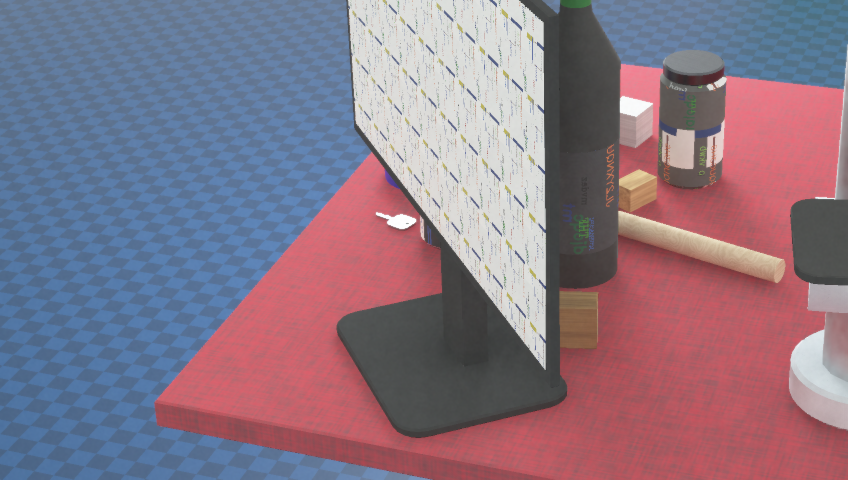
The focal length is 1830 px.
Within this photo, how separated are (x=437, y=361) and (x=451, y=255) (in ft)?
0.419

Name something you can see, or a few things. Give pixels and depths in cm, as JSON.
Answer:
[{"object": "jar", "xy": [691, 119], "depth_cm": 199.3}, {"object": "bottle", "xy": [587, 148], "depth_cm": 178.6}]

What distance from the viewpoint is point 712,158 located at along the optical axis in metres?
2.023

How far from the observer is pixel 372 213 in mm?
2021

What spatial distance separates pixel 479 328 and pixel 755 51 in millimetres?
2284

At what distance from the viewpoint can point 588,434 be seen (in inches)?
64.65

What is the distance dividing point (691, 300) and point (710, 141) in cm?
24.8

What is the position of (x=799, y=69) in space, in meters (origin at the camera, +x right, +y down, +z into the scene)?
(0.774, -0.351, 3.763)

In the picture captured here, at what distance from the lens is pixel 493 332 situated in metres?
1.779

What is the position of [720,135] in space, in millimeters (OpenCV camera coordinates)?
(328, -116, 2019)

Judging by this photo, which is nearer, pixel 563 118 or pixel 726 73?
pixel 563 118

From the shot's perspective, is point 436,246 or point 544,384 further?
point 436,246

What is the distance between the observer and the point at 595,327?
5.743 ft

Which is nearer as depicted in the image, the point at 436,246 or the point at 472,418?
the point at 472,418

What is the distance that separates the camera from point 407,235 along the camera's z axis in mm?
1974

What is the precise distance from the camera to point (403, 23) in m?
1.659

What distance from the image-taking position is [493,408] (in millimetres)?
1666

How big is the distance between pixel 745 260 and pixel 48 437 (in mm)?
1265
